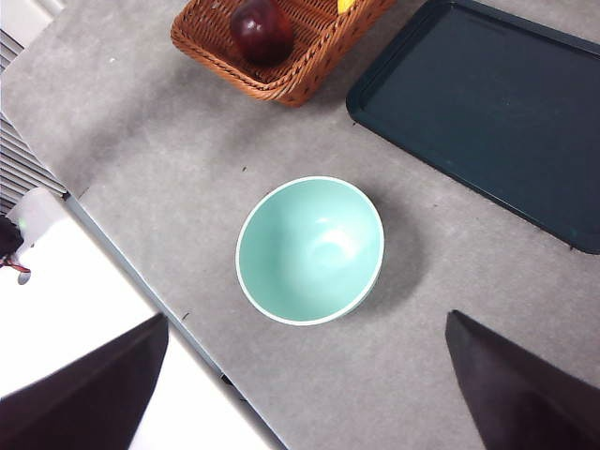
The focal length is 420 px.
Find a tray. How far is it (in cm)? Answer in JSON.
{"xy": [487, 112], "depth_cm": 37.2}
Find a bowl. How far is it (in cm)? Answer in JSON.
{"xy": [311, 249], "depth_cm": 37.7}
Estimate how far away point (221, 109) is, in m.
0.486
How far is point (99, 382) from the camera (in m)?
0.088
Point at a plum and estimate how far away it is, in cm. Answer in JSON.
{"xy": [262, 29], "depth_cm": 43.5}
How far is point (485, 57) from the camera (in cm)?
39.2
